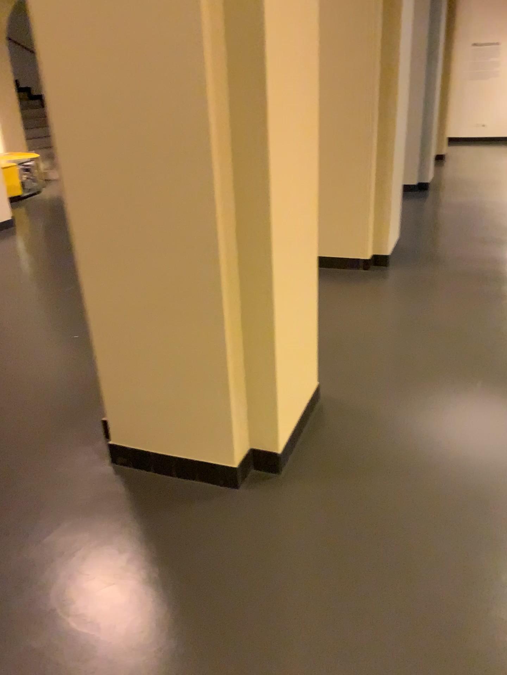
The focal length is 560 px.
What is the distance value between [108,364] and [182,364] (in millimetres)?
319

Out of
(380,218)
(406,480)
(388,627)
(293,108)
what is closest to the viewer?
(388,627)

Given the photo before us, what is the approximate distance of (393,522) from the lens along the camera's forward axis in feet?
6.14

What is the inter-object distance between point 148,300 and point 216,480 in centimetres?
73

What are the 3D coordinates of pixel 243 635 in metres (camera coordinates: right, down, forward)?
(-0.03, 0.83, 1.52)

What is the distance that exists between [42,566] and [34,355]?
5.50ft

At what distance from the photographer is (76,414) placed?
8.57ft

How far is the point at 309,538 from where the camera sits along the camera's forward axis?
1825 millimetres

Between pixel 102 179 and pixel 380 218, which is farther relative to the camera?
pixel 380 218

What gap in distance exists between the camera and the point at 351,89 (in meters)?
3.88

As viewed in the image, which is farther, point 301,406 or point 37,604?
point 301,406

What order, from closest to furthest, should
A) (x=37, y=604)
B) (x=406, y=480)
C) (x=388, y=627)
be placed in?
1. (x=388, y=627)
2. (x=37, y=604)
3. (x=406, y=480)

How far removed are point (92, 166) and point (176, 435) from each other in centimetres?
100

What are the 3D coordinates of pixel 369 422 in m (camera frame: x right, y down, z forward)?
(0.51, 0.40, 2.42)

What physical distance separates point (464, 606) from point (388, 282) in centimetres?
279

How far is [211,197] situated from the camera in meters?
1.65

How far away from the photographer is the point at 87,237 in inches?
74.5

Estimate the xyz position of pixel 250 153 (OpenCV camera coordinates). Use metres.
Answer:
(0.00, -0.53, 1.67)

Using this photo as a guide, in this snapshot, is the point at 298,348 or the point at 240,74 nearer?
the point at 240,74

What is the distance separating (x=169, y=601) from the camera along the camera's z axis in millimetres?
1629

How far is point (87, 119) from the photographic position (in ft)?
5.65

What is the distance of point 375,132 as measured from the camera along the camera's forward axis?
401 centimetres

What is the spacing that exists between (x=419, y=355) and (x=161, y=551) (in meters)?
1.76
